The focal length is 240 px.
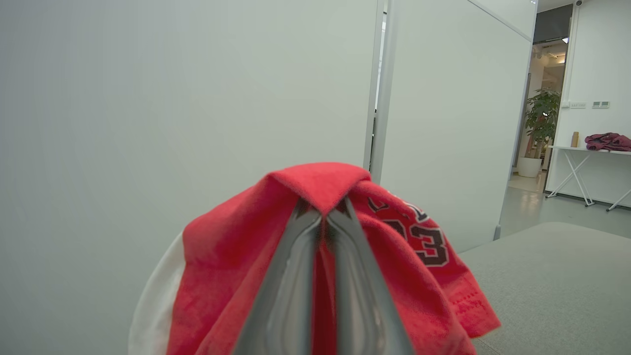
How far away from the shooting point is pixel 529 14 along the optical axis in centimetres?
107.5

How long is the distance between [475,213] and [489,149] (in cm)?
32.2

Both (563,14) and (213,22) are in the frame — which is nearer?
(213,22)

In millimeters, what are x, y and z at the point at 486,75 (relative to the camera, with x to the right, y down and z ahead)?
(721, -400, 1008)

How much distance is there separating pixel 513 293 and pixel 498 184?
923mm

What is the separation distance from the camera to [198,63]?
0.491 metres

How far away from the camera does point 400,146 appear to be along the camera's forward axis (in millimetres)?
850

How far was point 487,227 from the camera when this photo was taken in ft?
4.197

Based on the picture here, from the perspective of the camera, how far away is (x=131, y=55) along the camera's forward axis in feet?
1.422

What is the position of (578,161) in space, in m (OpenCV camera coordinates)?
(3.480, -0.100, 3.055)

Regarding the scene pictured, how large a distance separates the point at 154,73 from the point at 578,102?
4.691 metres

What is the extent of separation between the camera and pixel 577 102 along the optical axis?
3.083 meters

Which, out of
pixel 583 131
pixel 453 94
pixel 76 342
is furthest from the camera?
pixel 583 131

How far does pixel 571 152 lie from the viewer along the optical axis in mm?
3118

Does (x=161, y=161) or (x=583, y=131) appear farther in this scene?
(x=583, y=131)

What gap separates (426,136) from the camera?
90.2 cm

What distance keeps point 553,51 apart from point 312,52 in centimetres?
496.0

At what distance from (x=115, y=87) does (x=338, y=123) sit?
1.693 feet

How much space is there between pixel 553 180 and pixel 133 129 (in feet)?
15.599

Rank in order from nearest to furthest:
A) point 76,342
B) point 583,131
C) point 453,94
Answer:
1. point 76,342
2. point 453,94
3. point 583,131

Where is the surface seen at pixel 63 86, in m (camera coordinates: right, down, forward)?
(-0.441, -0.144, 0.393)

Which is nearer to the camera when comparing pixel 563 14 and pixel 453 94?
pixel 453 94

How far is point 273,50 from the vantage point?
56.5 centimetres
